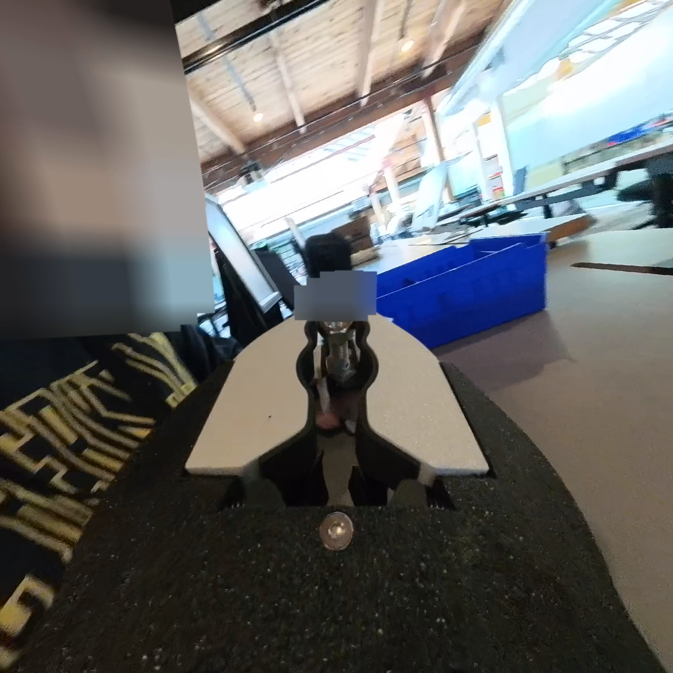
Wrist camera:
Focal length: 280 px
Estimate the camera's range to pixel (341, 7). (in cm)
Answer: Somewhere near 319.3cm.
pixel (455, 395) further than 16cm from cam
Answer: No.
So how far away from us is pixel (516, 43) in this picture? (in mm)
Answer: Close to 4320mm.
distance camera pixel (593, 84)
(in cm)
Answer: Roughly 373.2cm.
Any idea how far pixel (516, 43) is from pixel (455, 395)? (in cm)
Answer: I'd say 675.0cm.
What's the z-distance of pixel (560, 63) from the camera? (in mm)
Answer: 4112mm from the camera.
